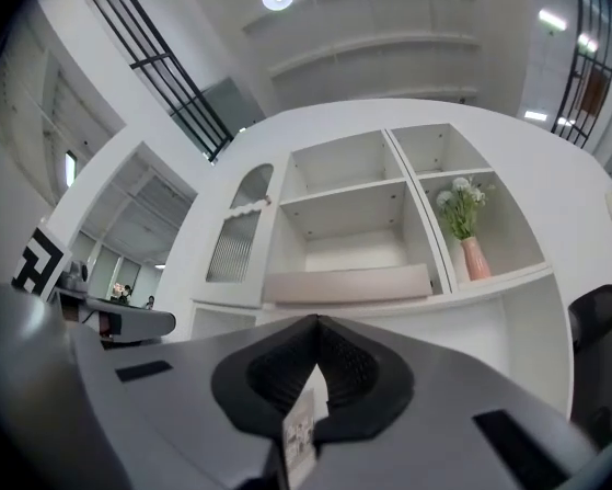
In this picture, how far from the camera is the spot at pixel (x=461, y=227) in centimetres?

around 32.8 cm

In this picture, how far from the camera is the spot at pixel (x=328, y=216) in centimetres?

around 55.0 cm

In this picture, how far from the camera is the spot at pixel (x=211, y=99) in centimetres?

around 352.8 cm

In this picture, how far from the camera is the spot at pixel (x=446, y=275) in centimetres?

around 25.2 cm

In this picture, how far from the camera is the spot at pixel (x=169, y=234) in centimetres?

around 188.3 cm

